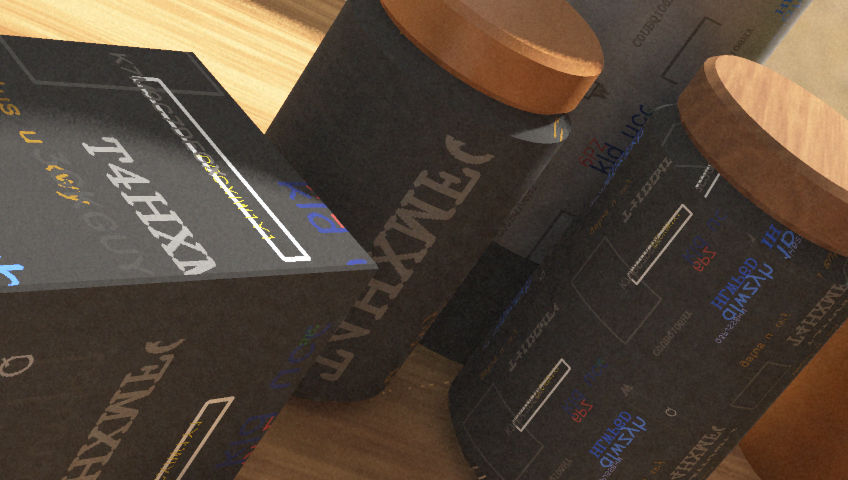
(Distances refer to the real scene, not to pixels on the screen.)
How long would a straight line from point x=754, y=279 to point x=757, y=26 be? ~0.079 meters
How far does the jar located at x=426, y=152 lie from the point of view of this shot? ~0.361 meters
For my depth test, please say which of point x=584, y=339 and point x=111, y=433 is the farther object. Point x=584, y=339
